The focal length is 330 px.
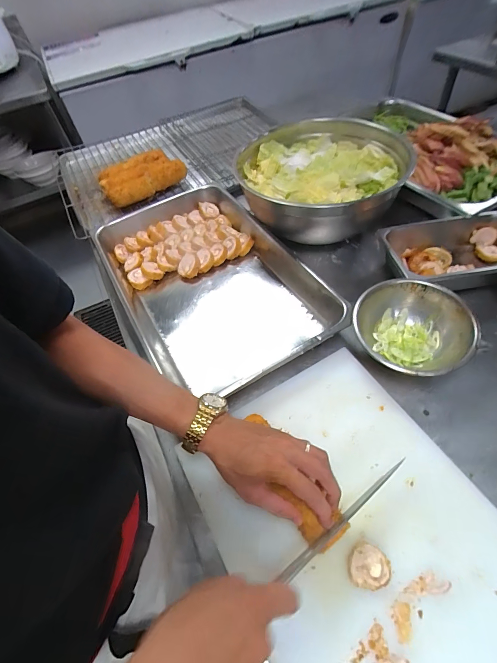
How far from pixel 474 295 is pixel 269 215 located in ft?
1.364

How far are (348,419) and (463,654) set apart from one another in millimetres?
255

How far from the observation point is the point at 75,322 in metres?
0.374

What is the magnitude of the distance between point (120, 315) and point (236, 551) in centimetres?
46.9

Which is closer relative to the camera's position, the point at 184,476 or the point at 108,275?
the point at 184,476

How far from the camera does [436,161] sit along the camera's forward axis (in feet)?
2.529

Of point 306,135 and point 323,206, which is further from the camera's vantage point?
point 306,135

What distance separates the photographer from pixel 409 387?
518mm

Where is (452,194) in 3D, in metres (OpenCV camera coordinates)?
(0.462, -0.312, 0.747)

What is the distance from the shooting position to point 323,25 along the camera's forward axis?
5.918 feet

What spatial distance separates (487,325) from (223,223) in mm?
574

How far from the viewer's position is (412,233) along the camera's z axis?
681 millimetres

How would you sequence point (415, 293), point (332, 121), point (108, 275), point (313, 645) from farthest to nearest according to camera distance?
point (332, 121), point (108, 275), point (415, 293), point (313, 645)

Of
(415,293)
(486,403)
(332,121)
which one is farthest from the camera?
(332,121)

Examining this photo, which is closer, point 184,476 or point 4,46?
point 184,476

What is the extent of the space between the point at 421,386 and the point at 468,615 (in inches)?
10.73

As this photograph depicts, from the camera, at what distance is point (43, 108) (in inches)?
67.22

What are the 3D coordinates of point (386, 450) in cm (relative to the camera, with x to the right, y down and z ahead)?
(18.8, 16.2, 44.8)

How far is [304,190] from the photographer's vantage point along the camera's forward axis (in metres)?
0.693

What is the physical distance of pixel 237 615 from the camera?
25.2 centimetres

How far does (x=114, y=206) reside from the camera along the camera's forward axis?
33.19 inches

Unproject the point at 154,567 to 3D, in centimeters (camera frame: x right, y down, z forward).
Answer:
(-10.3, 26.0, 36.2)

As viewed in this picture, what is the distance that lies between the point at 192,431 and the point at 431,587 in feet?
1.015
